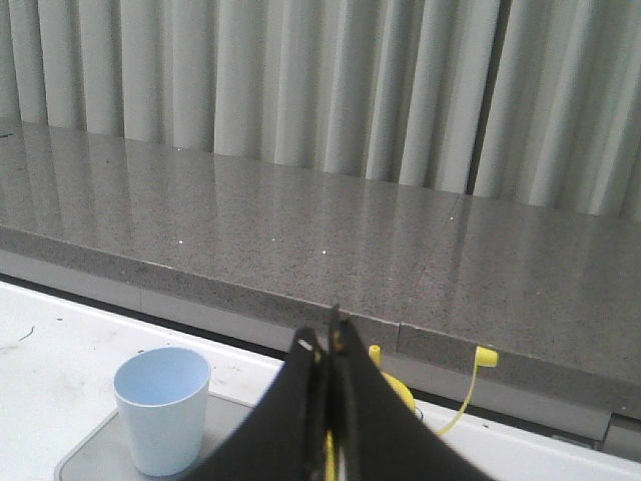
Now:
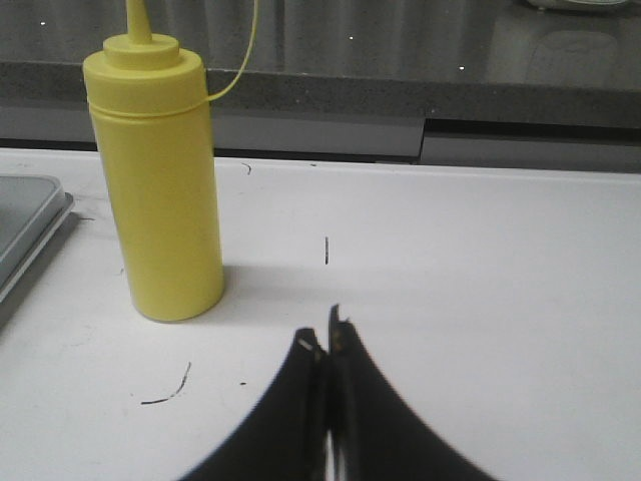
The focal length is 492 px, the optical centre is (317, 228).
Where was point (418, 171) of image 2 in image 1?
[596, 459]
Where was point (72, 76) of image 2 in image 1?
[289, 306]
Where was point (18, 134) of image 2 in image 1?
[236, 335]
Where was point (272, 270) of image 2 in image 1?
out of view
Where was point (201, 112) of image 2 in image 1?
hidden
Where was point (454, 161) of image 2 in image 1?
[638, 453]
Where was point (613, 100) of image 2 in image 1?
out of view
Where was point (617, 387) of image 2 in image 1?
out of view
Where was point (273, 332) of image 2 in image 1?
out of view
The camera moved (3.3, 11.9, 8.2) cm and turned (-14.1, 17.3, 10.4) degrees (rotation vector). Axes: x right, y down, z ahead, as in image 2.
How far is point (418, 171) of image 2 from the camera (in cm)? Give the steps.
Same point in image 1: (596, 459)
Lens distortion: small
Without the rotation = (596, 459) rotated by (14.1, -17.3, -10.4) degrees = (433, 275)
Parallax in y = 275 − 171 = 104 px
Pixels from centre = 275 − 228 = 47 px
Depth = (focal length × move down − pixels from centre × move ahead) ÷ parallax = (492 × 11.9 − 47 × 8.2) ÷ 104 = (5854.8 − 385.4) ÷ 104 = 5469.4 ÷ 104 = 52.6 cm
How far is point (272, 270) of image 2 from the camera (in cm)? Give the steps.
Same point in image 1: out of view, so can't triangulate
Depth by eye ≈ 38.2 cm
